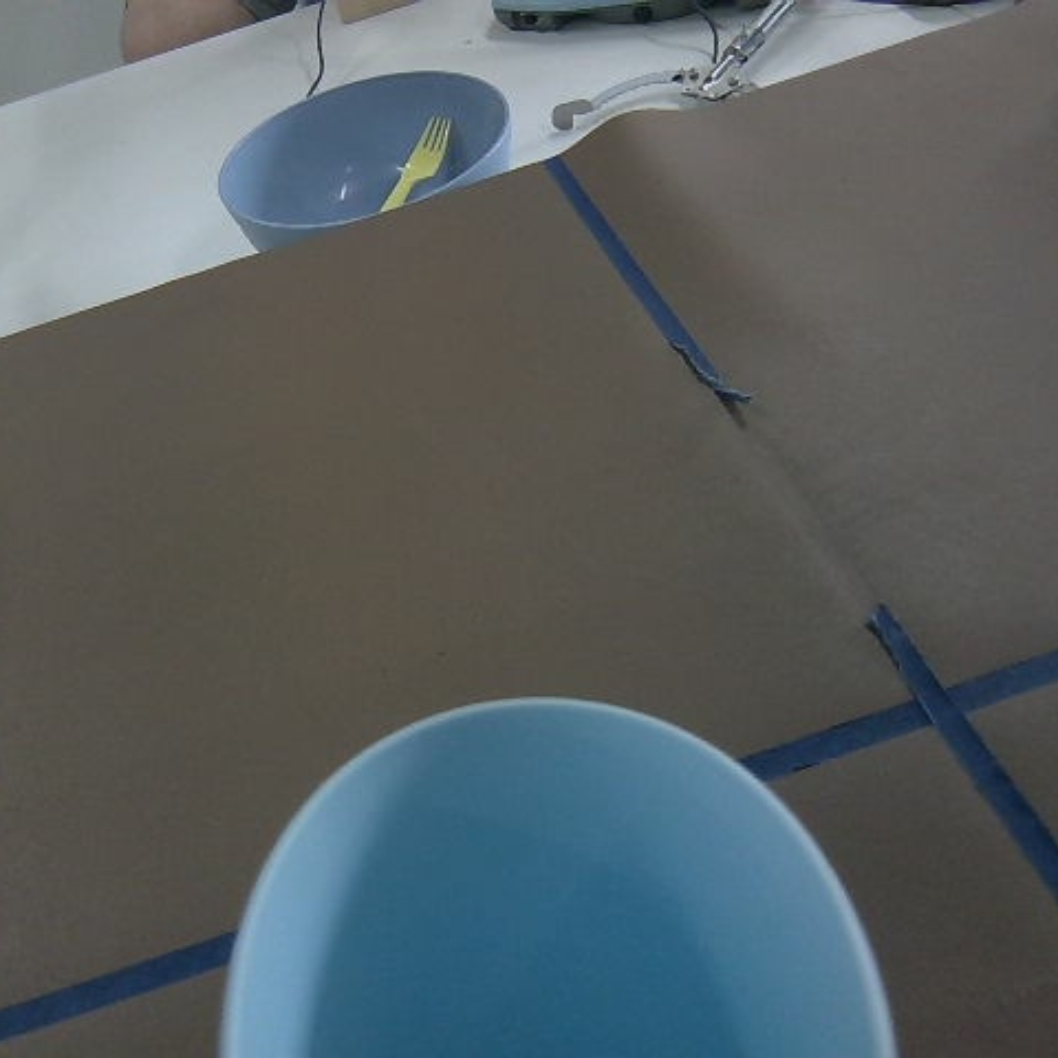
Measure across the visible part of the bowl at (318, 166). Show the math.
Actual size: about 19.3 cm
Edges: (222, 195), (505, 102)
Size in pixels = sqrt((505 - 222)^2 + (195 - 102)^2) = 298 px
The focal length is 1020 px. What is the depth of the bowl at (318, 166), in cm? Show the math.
Distance from the camera = focal length * actual size / size in pixels = 1020 * 19.3 / 298 = 66.1 cm
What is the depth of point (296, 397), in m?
0.49
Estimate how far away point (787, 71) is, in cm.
80.6
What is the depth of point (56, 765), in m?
0.37
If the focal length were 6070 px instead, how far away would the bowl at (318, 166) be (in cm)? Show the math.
Distance from the camera = focal length * actual size / size in pixels = 6070 * 19.3 / 298 = 393.1 cm
